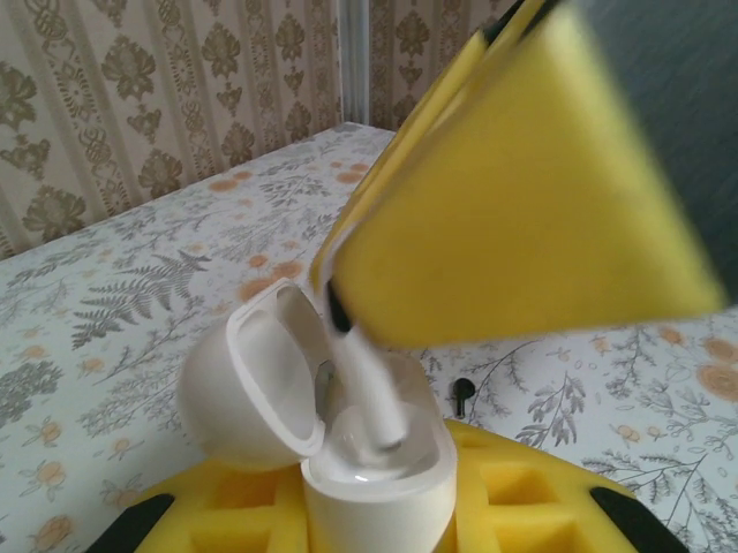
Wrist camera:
How much greater is the camera distance to pixel column 178, row 195 than to pixel column 224, row 368?
[A] 36.3 cm
[B] 56.5 cm
[C] 23.3 cm
[D] 14.9 cm
Answer: B
Depth of pixel column 506, row 497 from the viewer?
[A] 3.3 cm
[B] 6.8 cm
[C] 14.1 cm
[D] 29.4 cm
Answer: B
depth from camera for pixel column 50, row 514
[A] 26.5 cm
[B] 60.3 cm
[C] 40.0 cm
[D] 17.5 cm
Answer: A
